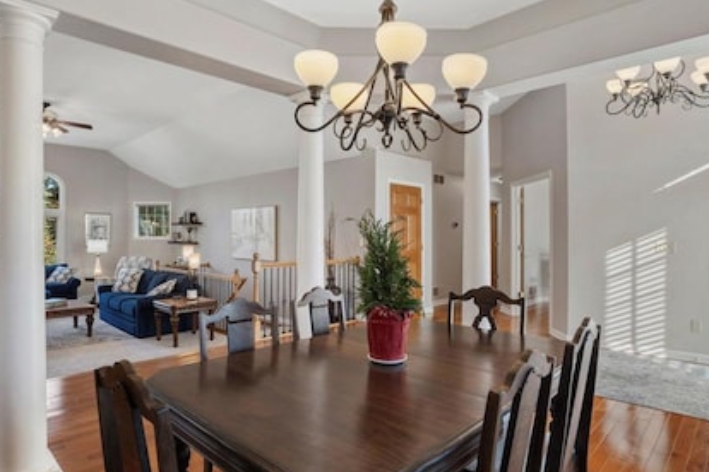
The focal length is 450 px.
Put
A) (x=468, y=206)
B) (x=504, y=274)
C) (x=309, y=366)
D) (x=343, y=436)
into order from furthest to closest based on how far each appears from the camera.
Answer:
1. (x=504, y=274)
2. (x=468, y=206)
3. (x=309, y=366)
4. (x=343, y=436)

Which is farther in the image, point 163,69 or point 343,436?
point 163,69

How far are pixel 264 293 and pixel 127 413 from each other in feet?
21.4

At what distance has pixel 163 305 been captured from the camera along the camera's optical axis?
5.83m

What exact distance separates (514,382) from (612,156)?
15.4 ft

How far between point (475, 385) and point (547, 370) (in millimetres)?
445

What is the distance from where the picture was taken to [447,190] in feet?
25.9

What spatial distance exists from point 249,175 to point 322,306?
6147mm

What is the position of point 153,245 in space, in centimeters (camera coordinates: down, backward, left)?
(20, -1013, 459)

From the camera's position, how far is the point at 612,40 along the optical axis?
2865 millimetres

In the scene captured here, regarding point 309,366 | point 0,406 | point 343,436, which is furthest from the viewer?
point 0,406

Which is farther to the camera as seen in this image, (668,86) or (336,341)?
(668,86)

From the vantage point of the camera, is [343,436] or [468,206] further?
[468,206]

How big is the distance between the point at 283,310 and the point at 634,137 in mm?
4991

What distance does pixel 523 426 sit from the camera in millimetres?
1172

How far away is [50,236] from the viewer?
29.1 ft

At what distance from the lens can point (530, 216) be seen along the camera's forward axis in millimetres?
7955

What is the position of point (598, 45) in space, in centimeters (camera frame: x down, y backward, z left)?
(-125, -292, -159)

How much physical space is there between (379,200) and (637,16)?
3948 millimetres

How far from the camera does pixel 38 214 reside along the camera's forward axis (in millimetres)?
2295

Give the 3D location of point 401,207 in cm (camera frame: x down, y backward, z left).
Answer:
(-44, -682, -71)

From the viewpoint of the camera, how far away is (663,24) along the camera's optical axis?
105 inches

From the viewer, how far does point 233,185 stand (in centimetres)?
867
